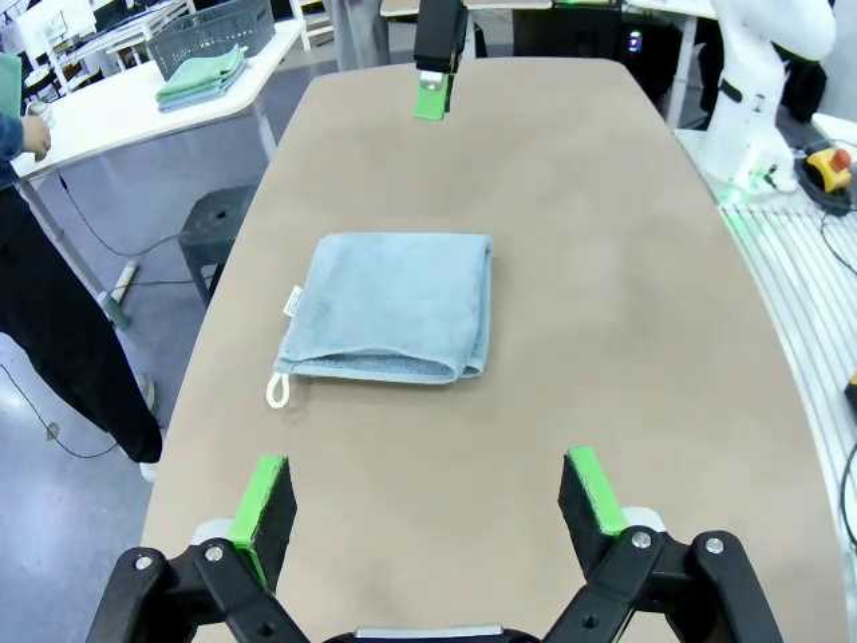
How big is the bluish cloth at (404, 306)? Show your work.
Real size ≈ 19.0 cm
Opposite edges: (298, 303), (490, 310)
Size in the image = √((490 - 298)² + (310 - 303)²) = 192 px
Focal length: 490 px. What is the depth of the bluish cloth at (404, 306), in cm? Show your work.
Distance = focal length × real size / size in the image = 490 × 19.0 / 192 = 48.5 cm
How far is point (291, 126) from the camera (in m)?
0.728
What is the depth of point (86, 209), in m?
2.335
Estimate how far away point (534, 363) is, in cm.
41.6
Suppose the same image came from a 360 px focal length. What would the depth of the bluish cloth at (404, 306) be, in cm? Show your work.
Distance = focal length × real size / size in the image = 360 × 19.0 / 192 = 35.6 cm
